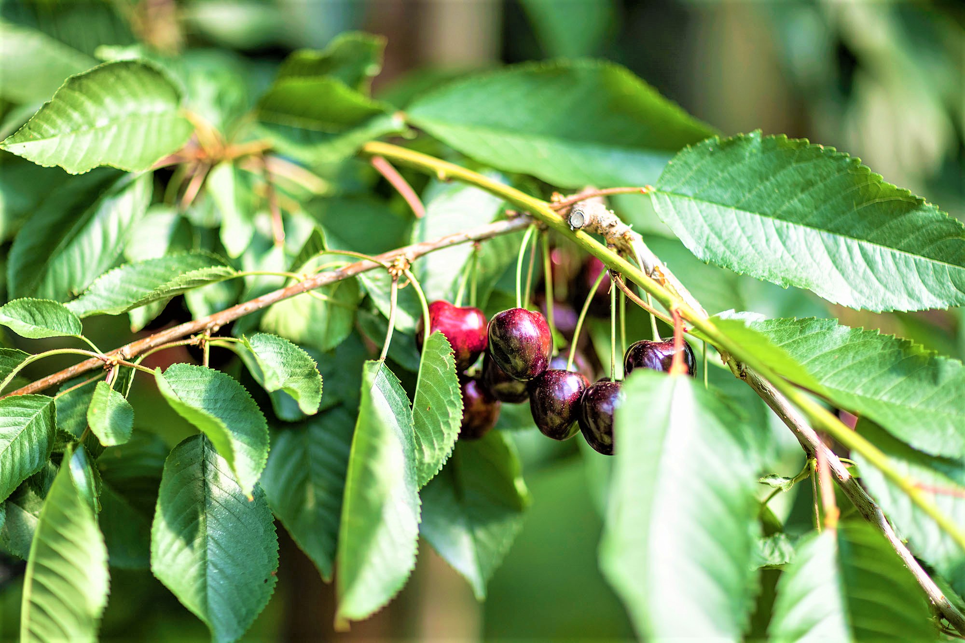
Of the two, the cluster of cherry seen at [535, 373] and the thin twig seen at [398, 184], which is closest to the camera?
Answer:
cluster of cherry
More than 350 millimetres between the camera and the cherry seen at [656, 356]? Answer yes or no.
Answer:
no
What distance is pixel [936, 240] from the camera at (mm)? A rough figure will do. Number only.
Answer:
225
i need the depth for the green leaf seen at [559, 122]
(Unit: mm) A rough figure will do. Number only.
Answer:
329
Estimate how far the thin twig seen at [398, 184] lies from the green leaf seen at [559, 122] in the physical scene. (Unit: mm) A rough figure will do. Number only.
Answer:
72
